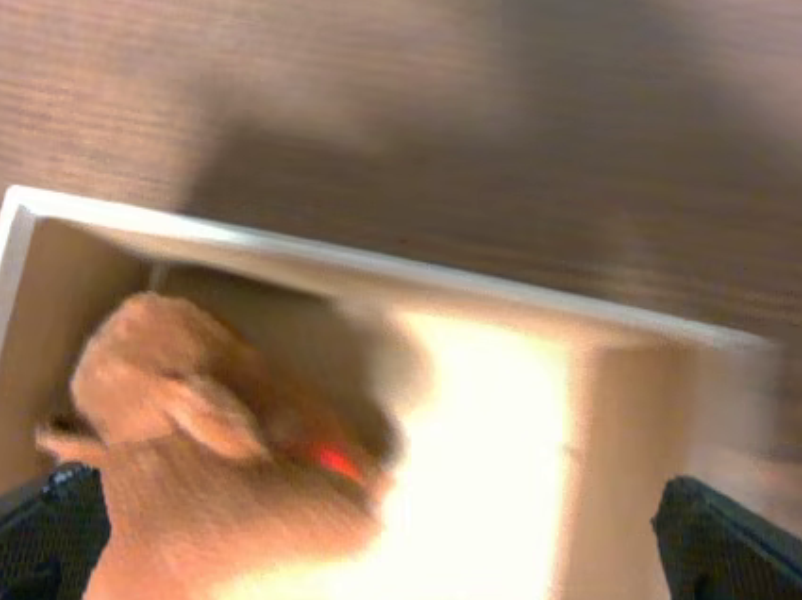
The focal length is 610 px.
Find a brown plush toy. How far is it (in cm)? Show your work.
Pixel: (240, 476)
Edges: (80, 414), (315, 586)
Size in the image = √((315 - 80)² + (586 - 414)²) = 291 px
Actual size ≈ 8.3 cm
Distance from the camera = focal length × actual size / size in the image = 610 × 8.3 / 291 = 17.4 cm
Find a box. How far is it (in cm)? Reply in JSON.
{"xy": [563, 399], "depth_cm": 24.5}
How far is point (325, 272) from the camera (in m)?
0.182
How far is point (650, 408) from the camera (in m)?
0.200
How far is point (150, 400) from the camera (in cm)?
17.2
